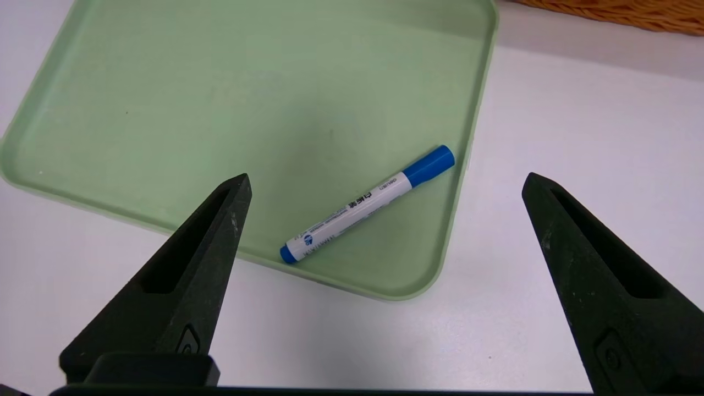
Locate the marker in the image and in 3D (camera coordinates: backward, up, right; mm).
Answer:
(367, 204), at (-258, -3, 9)

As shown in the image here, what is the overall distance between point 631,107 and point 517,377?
22.1 cm

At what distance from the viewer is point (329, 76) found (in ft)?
1.00

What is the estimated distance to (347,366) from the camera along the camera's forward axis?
0.25 meters

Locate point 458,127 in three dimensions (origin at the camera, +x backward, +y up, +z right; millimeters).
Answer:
(-282, 58, 82)

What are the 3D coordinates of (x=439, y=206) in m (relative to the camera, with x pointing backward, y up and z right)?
(-0.268, -0.004, 0.063)

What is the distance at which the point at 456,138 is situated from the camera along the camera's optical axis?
0.28m

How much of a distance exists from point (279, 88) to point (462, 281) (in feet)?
0.70

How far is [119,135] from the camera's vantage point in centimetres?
31.0

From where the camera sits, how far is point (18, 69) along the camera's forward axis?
34.2cm

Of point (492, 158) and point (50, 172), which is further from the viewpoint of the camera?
point (50, 172)

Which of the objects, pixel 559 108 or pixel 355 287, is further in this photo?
pixel 559 108

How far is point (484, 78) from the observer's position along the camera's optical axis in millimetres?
284

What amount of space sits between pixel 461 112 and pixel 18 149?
0.39 m

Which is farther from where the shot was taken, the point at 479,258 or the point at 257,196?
the point at 257,196

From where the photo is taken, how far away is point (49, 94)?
12.79 inches

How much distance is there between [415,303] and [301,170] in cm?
13.4

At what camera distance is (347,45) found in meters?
0.31
